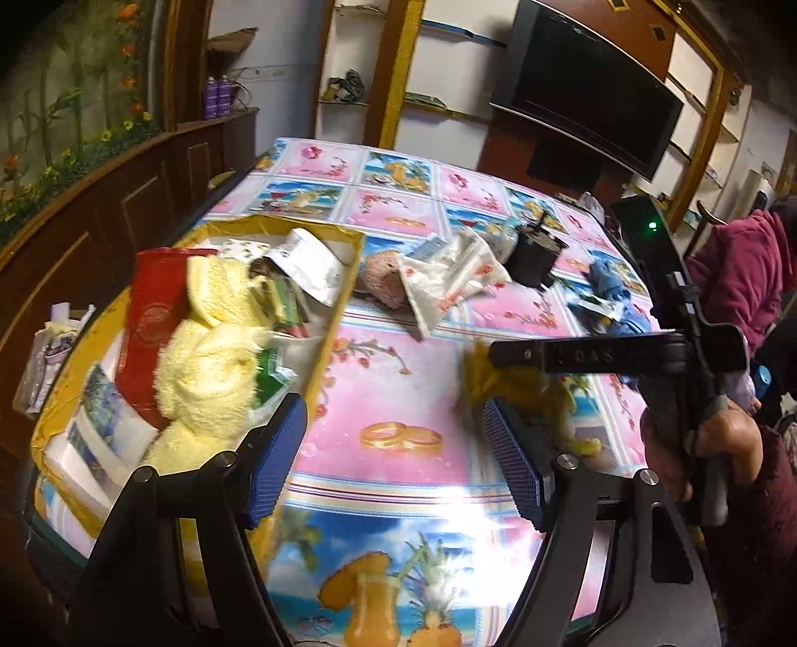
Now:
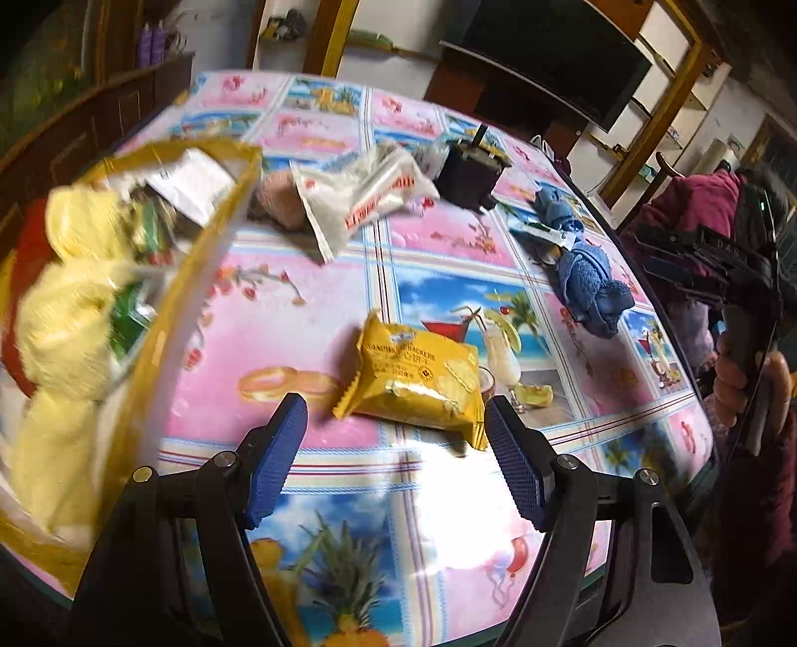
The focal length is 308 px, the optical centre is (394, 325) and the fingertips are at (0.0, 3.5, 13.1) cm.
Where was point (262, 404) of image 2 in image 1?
[380, 450]
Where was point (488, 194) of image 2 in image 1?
[548, 272]
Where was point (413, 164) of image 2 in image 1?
[490, 254]
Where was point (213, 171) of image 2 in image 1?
[322, 251]
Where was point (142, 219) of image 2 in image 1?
[278, 295]
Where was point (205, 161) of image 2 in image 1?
[313, 241]
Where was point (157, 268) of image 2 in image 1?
[296, 338]
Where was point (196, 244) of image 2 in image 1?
[331, 323]
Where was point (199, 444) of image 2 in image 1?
[325, 479]
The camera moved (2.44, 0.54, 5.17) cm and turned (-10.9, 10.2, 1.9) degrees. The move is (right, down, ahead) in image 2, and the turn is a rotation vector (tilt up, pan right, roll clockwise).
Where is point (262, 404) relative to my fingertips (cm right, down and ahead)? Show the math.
In image 1: (380, 450)
Lens distortion: too large to triangulate
Depth by eye ≈ 13.8 cm
Right of the camera ≈ -6.5 cm
Down from the camera ≈ 3.9 cm
From the fingertips = (right, down, depth) - fingertips = (-6.5, 3.9, 13.8) - (0.0, 3.5, 13.1) = (-6.5, 0.4, 0.7) cm
If I closed now, would that point be between the fingertips? no
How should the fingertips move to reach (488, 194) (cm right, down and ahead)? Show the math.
In image 1: (548, 272)
Lens distortion: too large to triangulate
Depth by eye ≈ 29.2 cm
Right of the camera ≈ 9.9 cm
Down from the camera ≈ -13.8 cm
From the fingertips = (right, down, depth) - fingertips = (9.9, -13.8, 29.2) - (0.0, 3.5, 13.1) = (9.9, -17.3, 16.1) cm
If I closed now, would that point be between the fingertips? no
